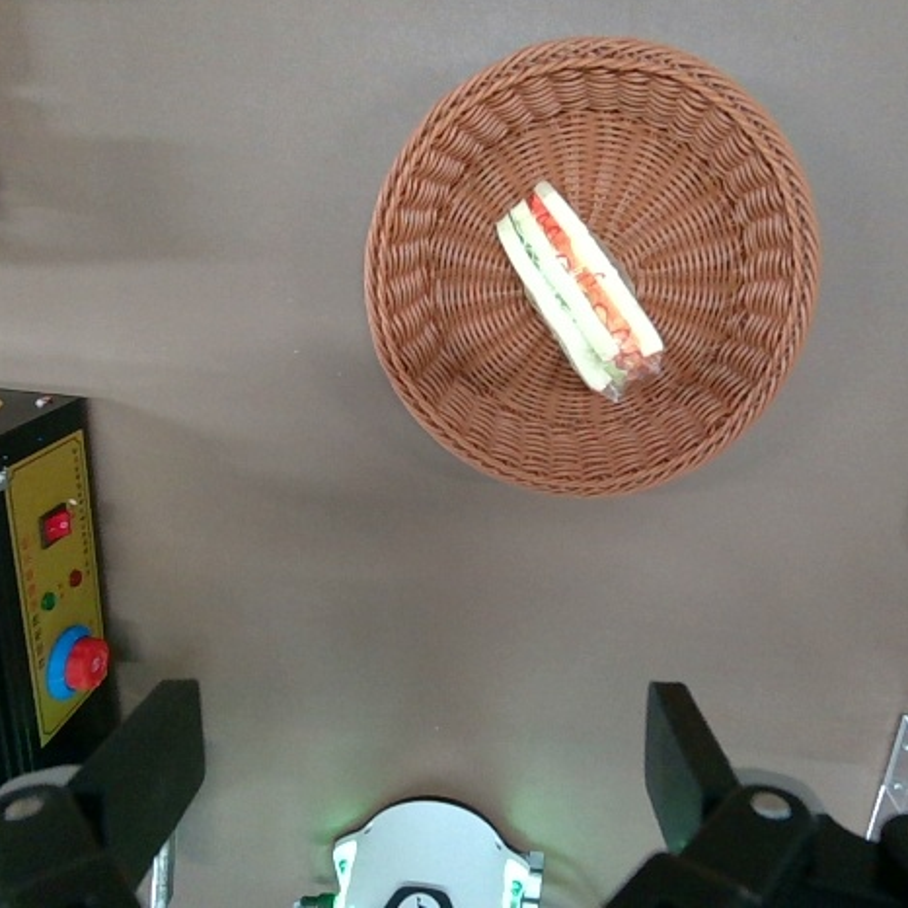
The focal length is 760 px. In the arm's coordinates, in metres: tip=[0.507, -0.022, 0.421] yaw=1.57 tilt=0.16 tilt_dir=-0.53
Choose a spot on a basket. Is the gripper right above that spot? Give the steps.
Basket: pixel (679, 172)
Where the gripper would land: (510, 356)
Gap right in the picture ~ 0.113 m
Gap up in the picture ~ 0.125 m
Picture right, in the arm's axes = (cos(yaw), sin(yaw)) = (cos(1.57), sin(1.57)) = (0.001, 1.000)
Picture up, in the arm's axes = (-sin(yaw), cos(yaw)) = (-1.000, 0.001)
Move = gap right * picture right + gap up * picture up = 0.113 * (0.001, 1.000) + 0.125 * (-1.000, 0.001) = (-0.125, 0.113) m
Target = tip + move = (0.507, -0.022) + (-0.125, 0.113) = (0.382, 0.091) m
Distance to move = sqrt((-0.125)**2 + 0.113**2) = 0.169 m
Lined up (within 0.02 m)? 0.169 >= 0.02, so no
